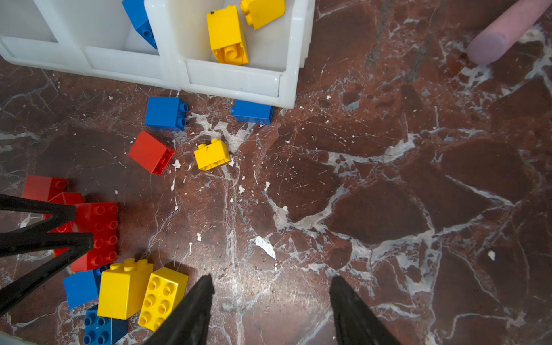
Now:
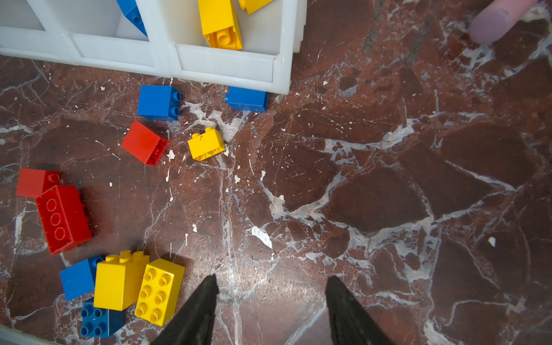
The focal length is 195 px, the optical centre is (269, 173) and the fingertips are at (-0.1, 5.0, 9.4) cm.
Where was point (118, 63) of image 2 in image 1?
[127, 75]
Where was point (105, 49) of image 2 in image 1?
[115, 61]
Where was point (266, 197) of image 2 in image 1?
[270, 208]
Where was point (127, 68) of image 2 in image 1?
[135, 80]
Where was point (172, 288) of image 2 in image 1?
[175, 297]
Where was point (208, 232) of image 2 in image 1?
[212, 241]
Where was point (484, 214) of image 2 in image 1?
[484, 228]
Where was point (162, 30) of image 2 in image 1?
[172, 45]
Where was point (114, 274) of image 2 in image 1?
[118, 283]
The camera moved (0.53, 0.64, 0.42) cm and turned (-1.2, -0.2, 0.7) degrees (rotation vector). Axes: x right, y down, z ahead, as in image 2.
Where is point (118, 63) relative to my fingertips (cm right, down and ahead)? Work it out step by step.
In image 1: (127, 75)
Lens distortion: small
Corrected for the turn = (127, 75) rotated by (1.2, 0.2, -0.7) degrees = (125, 72)
Disparity in y = 72 - 63 = 9 px, too small to triangulate
Estimated depth ≈ 20.2 cm
Right of the camera ≈ -15.6 cm
Down from the camera ≈ -10.7 cm
From the fingertips = (right, down, depth) - fingertips = (-15.6, -10.7, 20.2) - (-0.1, 5.0, 9.4) = (-15.5, -15.7, 10.8) cm
Between the fingers? no
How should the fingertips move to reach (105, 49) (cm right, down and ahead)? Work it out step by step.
In image 1: (115, 61)
Lens distortion: small, but non-square pixels can throw off triangulation
Estimated depth ≈ 19.7 cm
Right of the camera ≈ -16.6 cm
Down from the camera ≈ -11.8 cm
From the fingertips = (right, down, depth) - fingertips = (-16.6, -11.8, 19.7) - (-0.1, 5.0, 9.4) = (-16.5, -16.8, 10.3) cm
Between the fingers? no
